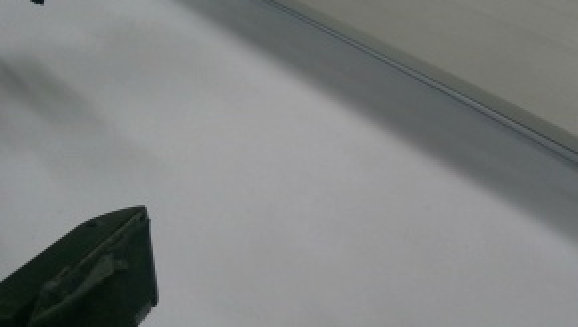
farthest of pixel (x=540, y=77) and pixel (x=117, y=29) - pixel (x=117, y=29)
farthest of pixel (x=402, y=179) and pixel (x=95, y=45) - pixel (x=95, y=45)
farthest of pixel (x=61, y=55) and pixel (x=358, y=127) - pixel (x=61, y=55)
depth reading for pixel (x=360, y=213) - 8.2 in
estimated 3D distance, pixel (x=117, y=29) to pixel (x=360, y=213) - 9.3 in
